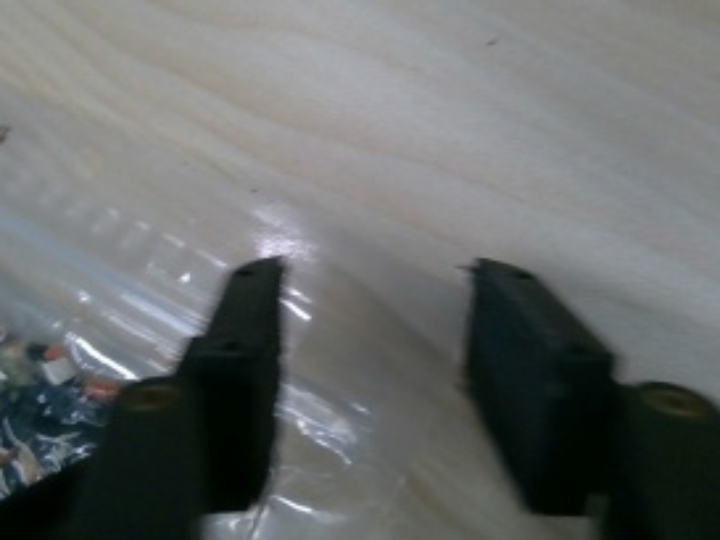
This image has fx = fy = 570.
Point <241, 85> is less than 20 cm from camera, true? Write 1 for yes and 0 for no. -> 1
Give me the depth of point <117, 309>. In centimetres, please. -> 13.4 cm
Depth of point <373, 306> from the viewer? In centimetres, please. -> 12.1 cm
Distance of point <605, 72> from the lens? In centimetres, please. -> 11.9 cm
What's the range from the camera to point <135, 270>? In centimetres, please. -> 13.5 cm
What's the depth of point <238, 243> in this frame? In centimetres, please. -> 13.0 cm
Estimate depth: point <512, 27>. In centimetres, please. -> 12.5 cm
Roughly how far is point <241, 85> from point <117, 309> in the actual scene? In centimetres, please. -> 6.2 cm
